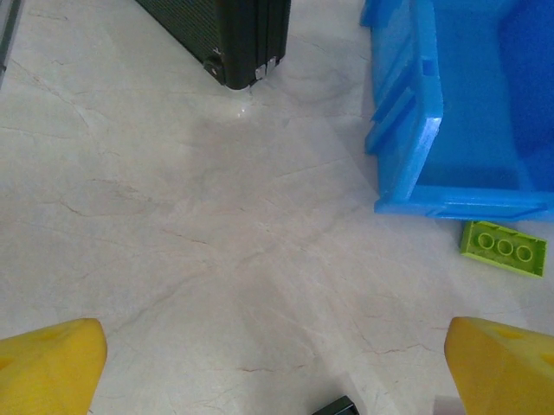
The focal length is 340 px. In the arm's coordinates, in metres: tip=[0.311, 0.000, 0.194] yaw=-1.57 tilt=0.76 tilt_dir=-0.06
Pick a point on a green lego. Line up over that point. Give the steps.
Green lego: at (500, 246)
Going straight down, the gripper lands at: (259, 322)
Offset right in the picture ≈ 0.197 m
Offset up in the picture ≈ 0.057 m
Picture right, in the arm's axes = (cos(yaw), sin(yaw)) = (cos(-1.57), sin(-1.57)) = (0.001, -1.000)
Picture up, in the arm's axes = (-sin(yaw), cos(yaw)) = (1.000, 0.001)
Move = offset right * picture right + offset up * picture up = 0.197 * (0.001, -1.000) + 0.057 * (1.000, 0.001) = (0.057, -0.197) m
Goal = tip + move = (0.311, 0.000) + (0.057, -0.197) = (0.368, -0.197) m
Distance to move = sqrt(0.057^2 + (-0.197)^2) = 0.205 m
Lined up before the move (within 0.02 m)? 0.205 >= 0.02, so no
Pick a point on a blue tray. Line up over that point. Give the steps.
Blue tray: at (460, 138)
Going straight down, the gripper lands at: (259, 322)
Offset right in the picture ≈ 0.180 m
Offset up in the picture ≈ 0.156 m
Picture right, in the arm's axes = (cos(yaw), sin(yaw)) = (cos(-1.57), sin(-1.57)) = (0.001, -1.000)
Picture up, in the arm's axes = (-sin(yaw), cos(yaw)) = (1.000, 0.001)
Move = offset right * picture right + offset up * picture up = 0.180 * (0.001, -1.000) + 0.156 * (1.000, 0.001) = (0.156, -0.180) m
Goal = tip + move = (0.311, 0.000) + (0.156, -0.180) = (0.467, -0.180) m
Distance to move = sqrt(0.156^2 + (-0.180)^2) = 0.238 m
Lined up before the move (within 0.02 m)? 0.238 >= 0.02, so no
